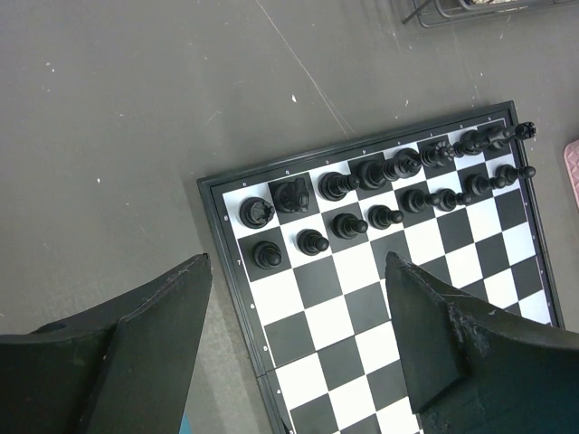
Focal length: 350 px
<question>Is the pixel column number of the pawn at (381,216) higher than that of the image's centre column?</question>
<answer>yes</answer>
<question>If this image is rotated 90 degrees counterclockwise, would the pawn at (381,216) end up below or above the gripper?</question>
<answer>above</answer>
